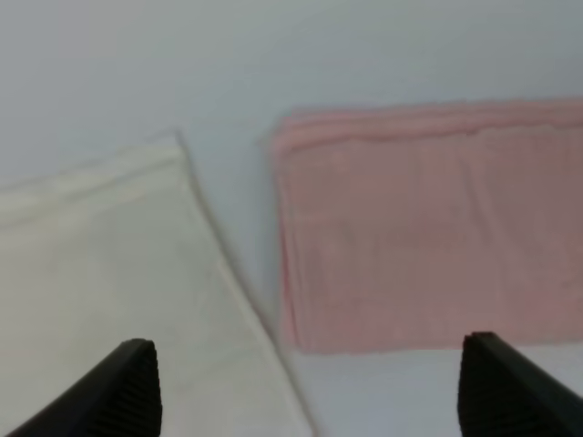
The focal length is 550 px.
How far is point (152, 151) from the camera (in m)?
0.297
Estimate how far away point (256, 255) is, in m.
0.286
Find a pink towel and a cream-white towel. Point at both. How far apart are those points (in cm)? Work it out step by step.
Pink towel: at (428, 227), depth ≈ 28.4 cm
Cream-white towel: at (109, 274), depth ≈ 28.7 cm
Gap across the image ≈ 16.6 cm
Depth gap = 28.7 - 28.4 = 0.3 cm
Distance = √(gap across the image² + depth gap²) = √(16.6² + 0.3²) = 16.6 cm
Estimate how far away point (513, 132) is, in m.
0.287
